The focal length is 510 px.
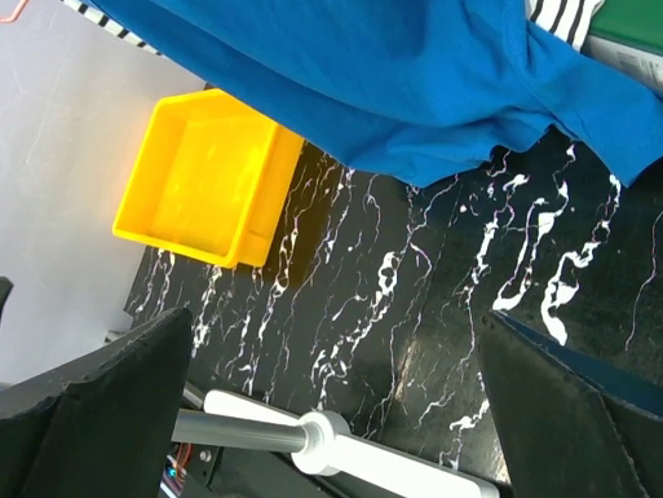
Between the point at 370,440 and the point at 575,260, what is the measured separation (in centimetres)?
24.0

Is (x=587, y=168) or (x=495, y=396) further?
(x=587, y=168)

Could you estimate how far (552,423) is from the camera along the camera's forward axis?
9.6 centimetres

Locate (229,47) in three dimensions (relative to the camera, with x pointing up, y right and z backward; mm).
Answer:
(167, -84, -419)

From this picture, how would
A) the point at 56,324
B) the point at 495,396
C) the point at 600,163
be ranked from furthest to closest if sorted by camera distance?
the point at 56,324 > the point at 600,163 > the point at 495,396

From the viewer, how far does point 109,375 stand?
0.10 meters

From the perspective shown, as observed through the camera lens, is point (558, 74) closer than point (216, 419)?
Yes

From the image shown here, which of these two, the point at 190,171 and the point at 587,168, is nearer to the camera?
the point at 587,168

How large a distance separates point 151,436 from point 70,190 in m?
0.81

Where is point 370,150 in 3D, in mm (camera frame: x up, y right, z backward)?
(98, 39, -509)

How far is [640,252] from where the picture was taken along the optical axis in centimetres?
35.6

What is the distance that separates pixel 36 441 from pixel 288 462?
19.31 inches

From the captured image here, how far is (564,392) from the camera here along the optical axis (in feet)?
0.30

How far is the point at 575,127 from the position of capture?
0.39m

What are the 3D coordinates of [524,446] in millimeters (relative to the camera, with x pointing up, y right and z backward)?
(-44, 43, -111)

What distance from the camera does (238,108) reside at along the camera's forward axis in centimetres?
75.8

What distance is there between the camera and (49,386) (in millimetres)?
89

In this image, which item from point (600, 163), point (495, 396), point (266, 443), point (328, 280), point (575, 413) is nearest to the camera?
point (575, 413)

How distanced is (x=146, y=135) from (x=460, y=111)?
0.61 meters

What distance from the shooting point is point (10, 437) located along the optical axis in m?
0.07

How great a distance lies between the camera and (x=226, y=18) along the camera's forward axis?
390 mm

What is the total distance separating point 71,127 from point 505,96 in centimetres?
68.0

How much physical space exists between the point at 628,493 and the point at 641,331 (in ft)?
1.05
